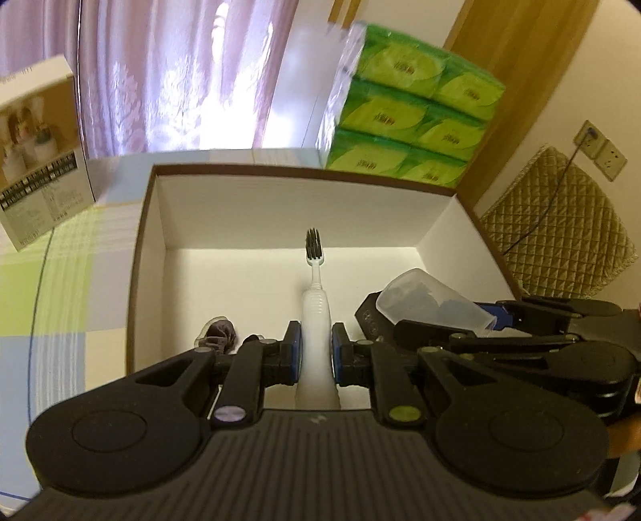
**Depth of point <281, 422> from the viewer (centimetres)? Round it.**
6 centimetres.

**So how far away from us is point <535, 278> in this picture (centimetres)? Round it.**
71 centimetres.

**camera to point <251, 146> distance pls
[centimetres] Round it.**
133 centimetres.

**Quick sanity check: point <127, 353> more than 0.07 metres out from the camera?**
Yes.

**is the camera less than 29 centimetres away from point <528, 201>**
No.

